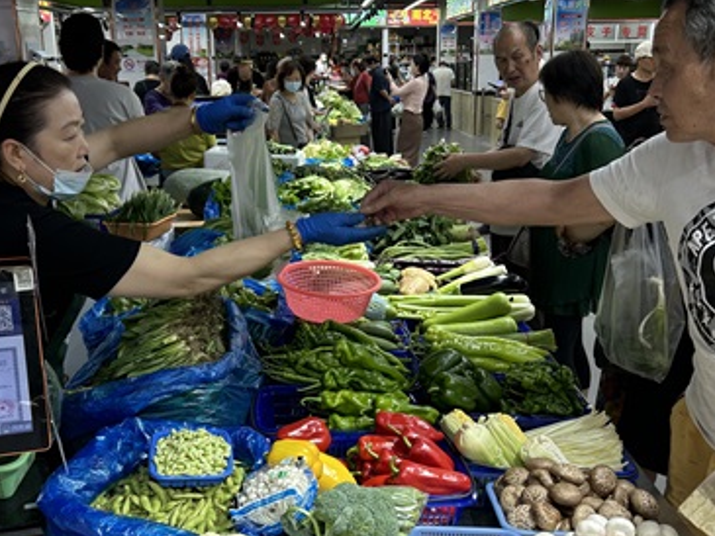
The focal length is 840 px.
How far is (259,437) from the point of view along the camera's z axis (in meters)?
2.57

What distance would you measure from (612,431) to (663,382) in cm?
78

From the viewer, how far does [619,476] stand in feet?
8.92

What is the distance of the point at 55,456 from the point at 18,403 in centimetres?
56

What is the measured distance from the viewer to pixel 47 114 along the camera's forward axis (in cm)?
248

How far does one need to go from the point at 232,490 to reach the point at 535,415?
1354 millimetres

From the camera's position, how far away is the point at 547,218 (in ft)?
9.39

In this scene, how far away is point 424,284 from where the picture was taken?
16.2 feet

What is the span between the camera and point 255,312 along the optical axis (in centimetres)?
375

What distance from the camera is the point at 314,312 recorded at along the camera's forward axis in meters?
3.09

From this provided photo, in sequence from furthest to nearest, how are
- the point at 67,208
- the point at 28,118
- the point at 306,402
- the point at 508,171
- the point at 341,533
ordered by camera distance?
1. the point at 508,171
2. the point at 67,208
3. the point at 306,402
4. the point at 28,118
5. the point at 341,533

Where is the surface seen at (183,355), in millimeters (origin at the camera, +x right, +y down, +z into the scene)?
(-595, 298, 2840)

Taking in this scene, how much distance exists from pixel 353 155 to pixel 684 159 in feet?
29.2

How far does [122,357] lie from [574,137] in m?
2.87

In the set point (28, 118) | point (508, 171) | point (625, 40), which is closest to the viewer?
point (28, 118)

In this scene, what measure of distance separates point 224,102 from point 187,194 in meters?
4.20

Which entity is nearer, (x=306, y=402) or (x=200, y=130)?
(x=306, y=402)

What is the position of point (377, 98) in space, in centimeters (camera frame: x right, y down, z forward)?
(38, -335, 1709)

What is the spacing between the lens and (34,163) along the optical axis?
2.47 metres

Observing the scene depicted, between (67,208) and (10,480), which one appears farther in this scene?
(67,208)

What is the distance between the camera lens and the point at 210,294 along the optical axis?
3178 mm

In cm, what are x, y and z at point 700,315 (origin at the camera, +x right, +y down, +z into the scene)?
(92, 13, 229)

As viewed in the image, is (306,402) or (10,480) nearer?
(10,480)
